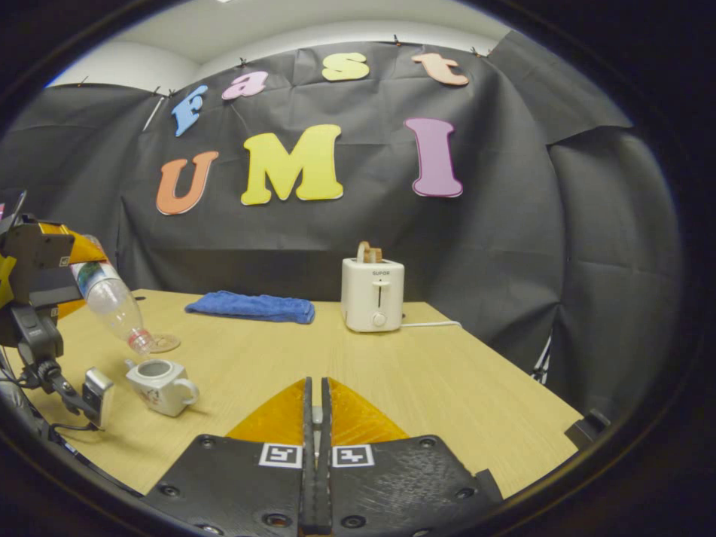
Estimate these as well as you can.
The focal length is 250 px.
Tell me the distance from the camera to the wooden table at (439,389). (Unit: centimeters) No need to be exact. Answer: Roughly 28 centimetres.
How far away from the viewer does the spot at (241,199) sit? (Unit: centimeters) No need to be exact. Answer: Roughly 74 centimetres.
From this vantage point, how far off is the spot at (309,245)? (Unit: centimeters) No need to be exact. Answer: Roughly 73 centimetres.
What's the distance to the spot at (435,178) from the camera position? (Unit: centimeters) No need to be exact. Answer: Roughly 64 centimetres.
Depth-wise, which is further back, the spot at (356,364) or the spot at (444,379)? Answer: The spot at (356,364).
